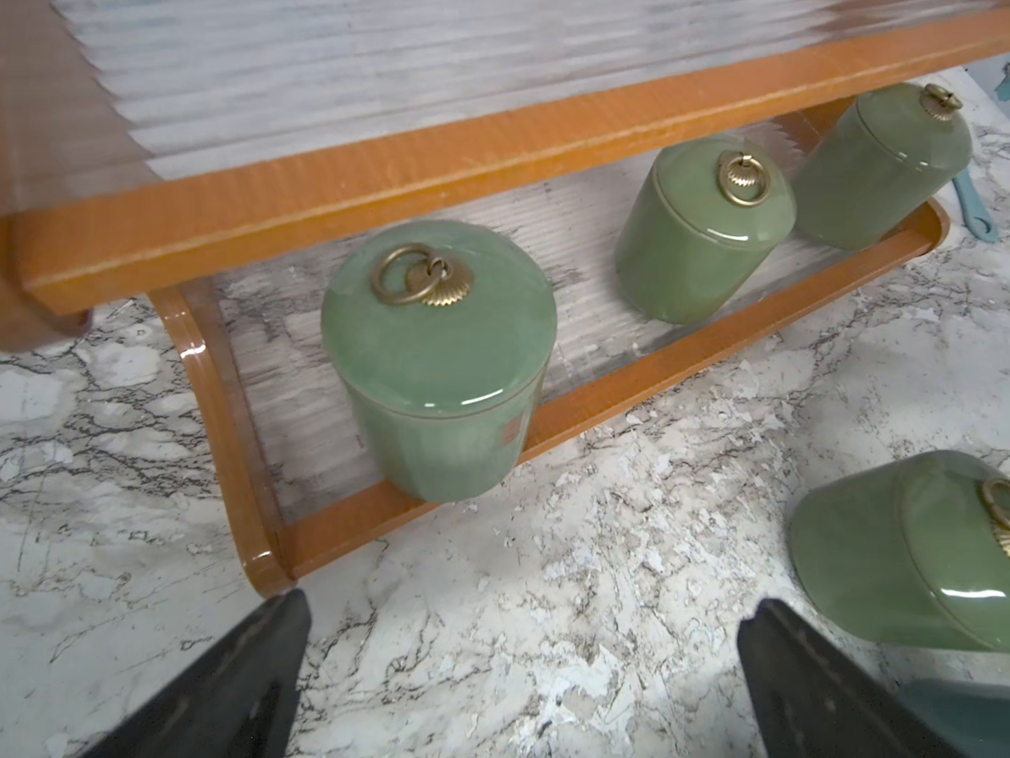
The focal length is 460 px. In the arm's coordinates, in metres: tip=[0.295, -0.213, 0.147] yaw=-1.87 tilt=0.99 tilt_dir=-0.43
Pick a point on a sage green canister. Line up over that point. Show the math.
Sage green canister: at (924, 546)
Where the gripper would land: (461, 622)
Offset right in the picture: about 0.180 m
Offset up in the picture: about 0.025 m
Picture right, in the arm's axes = (cos(yaw), sin(yaw)) = (cos(-1.87), sin(-1.87)) = (-0.295, -0.956)
Picture up, in the arm's axes = (-sin(yaw), cos(yaw)) = (0.956, -0.295)
Move = offset right * picture right + offset up * picture up = 0.180 * (-0.295, -0.956) + 0.025 * (0.956, -0.295) = (-0.029, -0.179) m
Goal = tip + move = (0.295, -0.213) + (-0.029, -0.179) = (0.266, -0.392) m
Length of the move = sqrt((-0.029)^2 + (-0.179)^2) = 0.181 m
Lined up before the move (within 0.02 m)? 0.181 >= 0.02, so no
